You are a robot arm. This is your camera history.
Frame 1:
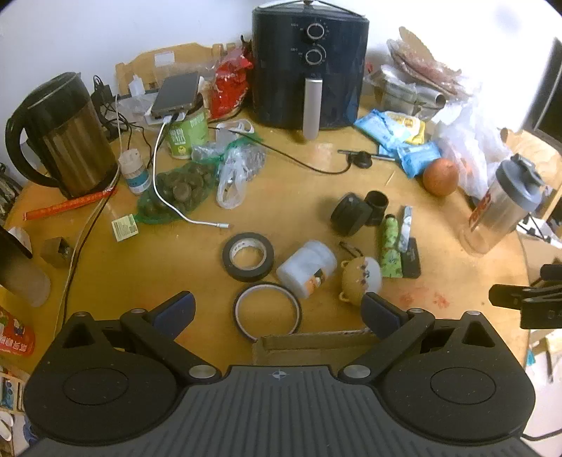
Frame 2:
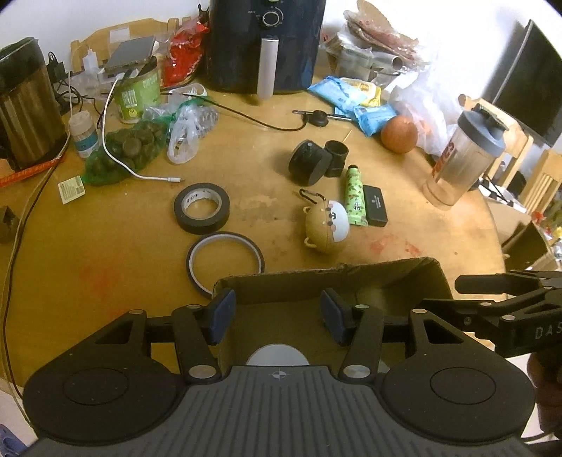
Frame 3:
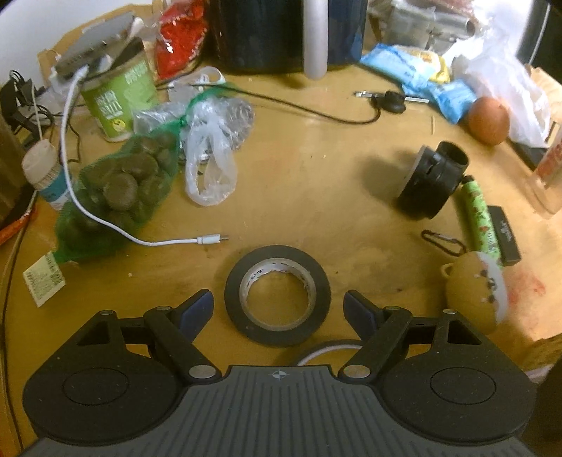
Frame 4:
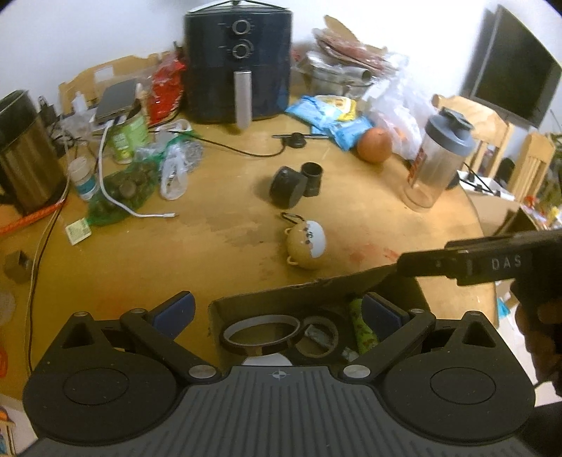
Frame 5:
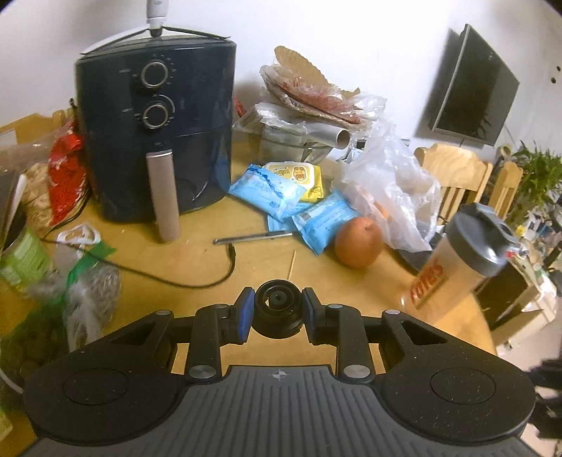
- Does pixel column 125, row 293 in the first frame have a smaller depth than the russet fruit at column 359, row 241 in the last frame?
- Yes.
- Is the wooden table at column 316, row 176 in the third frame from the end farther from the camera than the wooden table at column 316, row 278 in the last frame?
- No.
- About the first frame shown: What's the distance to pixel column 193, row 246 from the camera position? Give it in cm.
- 32.9 centimetres.
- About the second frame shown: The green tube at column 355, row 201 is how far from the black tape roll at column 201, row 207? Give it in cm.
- 19.6 centimetres.
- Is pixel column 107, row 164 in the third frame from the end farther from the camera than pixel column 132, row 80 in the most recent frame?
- No.
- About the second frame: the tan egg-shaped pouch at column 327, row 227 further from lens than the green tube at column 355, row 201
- No.
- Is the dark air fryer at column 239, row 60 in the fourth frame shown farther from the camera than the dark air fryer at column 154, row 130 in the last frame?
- Yes.
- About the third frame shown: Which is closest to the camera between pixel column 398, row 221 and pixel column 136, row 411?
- Pixel column 136, row 411.
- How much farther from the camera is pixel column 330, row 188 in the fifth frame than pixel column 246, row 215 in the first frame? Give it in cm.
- 6.6 centimetres.
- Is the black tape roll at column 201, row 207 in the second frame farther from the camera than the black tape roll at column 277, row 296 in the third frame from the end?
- Yes.
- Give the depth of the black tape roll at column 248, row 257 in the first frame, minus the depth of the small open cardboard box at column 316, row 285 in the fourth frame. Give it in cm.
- 7.5 centimetres.
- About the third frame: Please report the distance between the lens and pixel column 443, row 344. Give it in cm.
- 6.6 centimetres.
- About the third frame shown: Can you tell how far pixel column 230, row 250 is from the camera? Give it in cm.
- 17.3 centimetres.
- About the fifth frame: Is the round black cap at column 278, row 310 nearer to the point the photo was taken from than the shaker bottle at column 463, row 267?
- Yes.
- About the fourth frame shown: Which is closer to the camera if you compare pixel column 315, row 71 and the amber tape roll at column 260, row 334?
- The amber tape roll at column 260, row 334.
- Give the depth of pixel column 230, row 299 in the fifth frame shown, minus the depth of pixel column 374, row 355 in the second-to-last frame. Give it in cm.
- 23.2 centimetres.
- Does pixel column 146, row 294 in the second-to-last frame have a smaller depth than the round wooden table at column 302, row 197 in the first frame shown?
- Yes.
